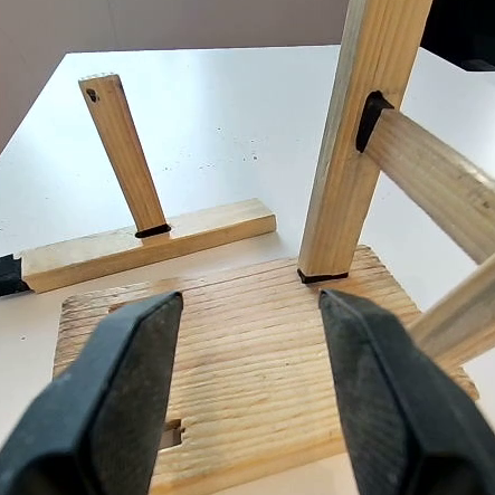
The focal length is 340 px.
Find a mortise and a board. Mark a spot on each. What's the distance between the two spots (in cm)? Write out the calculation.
Mortise: at (173, 439), depth ≈ 17.3 cm
Board: at (253, 411), depth ≈ 17.6 cm
Gap across the image ≈ 4.2 cm
Depth gap = 17.6 - 17.3 = 0.3 cm
Total distance = sqrt(gap across the image^2 + depth gap^2) = sqrt(4.2^2 + 0.3^2) = 4.2 cm
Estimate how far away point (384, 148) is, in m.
0.17
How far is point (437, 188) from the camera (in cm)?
14.2
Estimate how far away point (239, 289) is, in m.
0.24
